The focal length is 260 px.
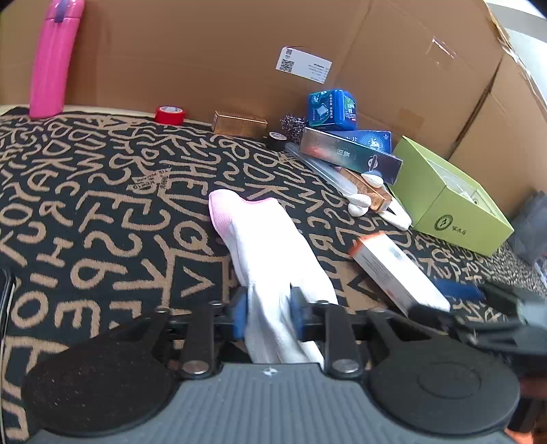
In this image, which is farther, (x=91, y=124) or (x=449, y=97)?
(x=449, y=97)

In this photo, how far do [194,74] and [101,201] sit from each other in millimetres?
248

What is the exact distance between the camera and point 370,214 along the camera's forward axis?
0.322 metres

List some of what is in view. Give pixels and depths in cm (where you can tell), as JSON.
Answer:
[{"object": "cardboard wall", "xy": [205, 51], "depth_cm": 29.0}, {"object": "carton", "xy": [396, 273], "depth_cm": 20.2}, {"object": "gold box", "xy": [239, 123], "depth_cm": 35.3}, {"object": "open green box", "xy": [451, 205], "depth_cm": 30.5}, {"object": "pink bottle", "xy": [54, 58]}, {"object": "patterned cloth", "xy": [102, 205], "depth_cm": 18.0}]

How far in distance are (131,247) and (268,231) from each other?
101 mm

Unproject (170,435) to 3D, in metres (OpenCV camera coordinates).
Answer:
(-0.020, 0.041, 0.035)

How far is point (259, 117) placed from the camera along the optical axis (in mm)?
377

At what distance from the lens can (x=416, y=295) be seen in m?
0.185

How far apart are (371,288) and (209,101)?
0.342 meters

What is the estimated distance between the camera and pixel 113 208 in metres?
0.182

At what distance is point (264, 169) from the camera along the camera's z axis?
31.0 centimetres

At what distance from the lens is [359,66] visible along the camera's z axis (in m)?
0.325

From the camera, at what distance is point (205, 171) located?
263 mm

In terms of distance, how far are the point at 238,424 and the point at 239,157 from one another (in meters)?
0.303

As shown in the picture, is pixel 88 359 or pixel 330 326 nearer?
pixel 88 359

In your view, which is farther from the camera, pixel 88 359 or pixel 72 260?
pixel 72 260

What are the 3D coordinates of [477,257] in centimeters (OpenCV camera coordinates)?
(40.3, 5.0, 37.3)

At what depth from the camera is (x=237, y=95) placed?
348mm
